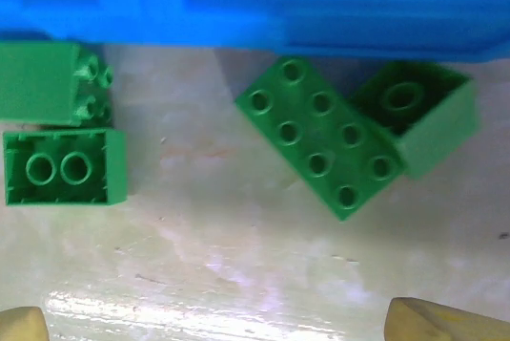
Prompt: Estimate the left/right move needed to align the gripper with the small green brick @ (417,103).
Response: Roughly 73 millimeters right for the small green brick @ (417,103).

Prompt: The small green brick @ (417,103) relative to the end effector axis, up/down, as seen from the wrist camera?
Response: 40 millimeters up.

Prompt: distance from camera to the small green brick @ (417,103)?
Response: Its depth is about 132 millimeters.

